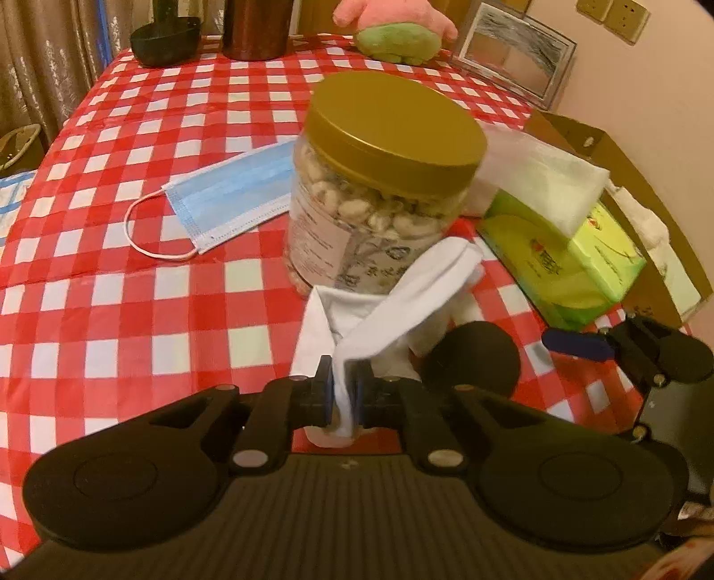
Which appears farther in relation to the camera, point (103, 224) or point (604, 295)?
point (103, 224)

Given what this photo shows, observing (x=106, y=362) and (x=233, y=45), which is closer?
(x=106, y=362)

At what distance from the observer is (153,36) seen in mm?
338

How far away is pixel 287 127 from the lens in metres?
0.34

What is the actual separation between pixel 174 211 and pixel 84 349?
13.6 centimetres

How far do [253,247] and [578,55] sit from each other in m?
0.70

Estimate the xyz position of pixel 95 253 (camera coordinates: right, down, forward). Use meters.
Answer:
(-0.206, -0.024, 0.215)

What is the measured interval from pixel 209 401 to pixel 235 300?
14.6 cm

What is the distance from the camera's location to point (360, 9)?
40.2cm

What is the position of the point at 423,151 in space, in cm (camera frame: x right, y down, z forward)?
(3.2, -5.5, 12.9)

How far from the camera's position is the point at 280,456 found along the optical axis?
0.06 metres

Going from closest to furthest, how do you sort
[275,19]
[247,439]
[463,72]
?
[247,439] → [275,19] → [463,72]

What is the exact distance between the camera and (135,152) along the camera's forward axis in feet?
0.92

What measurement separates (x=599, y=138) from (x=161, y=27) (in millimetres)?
744

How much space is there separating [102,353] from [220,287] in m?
0.10

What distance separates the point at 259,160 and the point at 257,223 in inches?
3.24

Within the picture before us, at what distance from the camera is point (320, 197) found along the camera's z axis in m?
0.16

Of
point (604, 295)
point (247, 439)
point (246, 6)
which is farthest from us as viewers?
point (246, 6)

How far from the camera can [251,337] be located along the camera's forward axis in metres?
0.21

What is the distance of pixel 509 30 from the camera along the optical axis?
436 mm

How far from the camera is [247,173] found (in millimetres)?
287

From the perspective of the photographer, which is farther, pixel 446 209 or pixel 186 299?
pixel 186 299

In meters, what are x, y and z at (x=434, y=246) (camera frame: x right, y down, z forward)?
(0.046, -0.019, 0.171)
